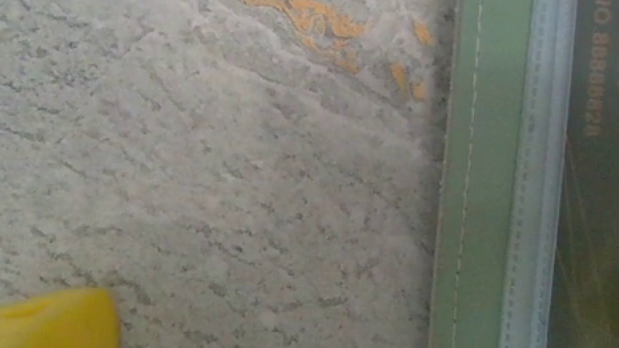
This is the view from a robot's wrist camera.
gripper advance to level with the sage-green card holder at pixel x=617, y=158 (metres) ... 0.010
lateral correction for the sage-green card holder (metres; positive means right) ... +0.042
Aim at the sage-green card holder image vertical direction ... up
